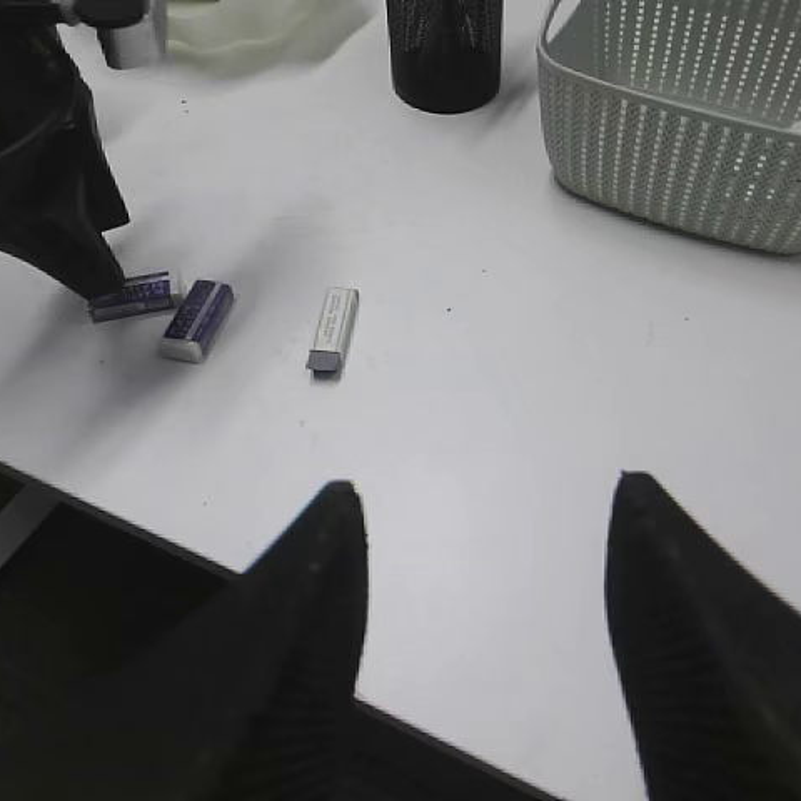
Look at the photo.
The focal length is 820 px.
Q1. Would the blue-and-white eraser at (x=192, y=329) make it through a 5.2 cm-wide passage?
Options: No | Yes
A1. Yes

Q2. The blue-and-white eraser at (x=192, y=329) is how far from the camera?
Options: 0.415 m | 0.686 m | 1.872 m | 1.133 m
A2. 0.415 m

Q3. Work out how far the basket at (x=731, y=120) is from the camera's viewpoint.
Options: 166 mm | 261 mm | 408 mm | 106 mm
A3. 408 mm

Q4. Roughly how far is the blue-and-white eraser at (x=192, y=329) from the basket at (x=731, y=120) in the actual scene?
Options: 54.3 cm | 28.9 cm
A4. 28.9 cm

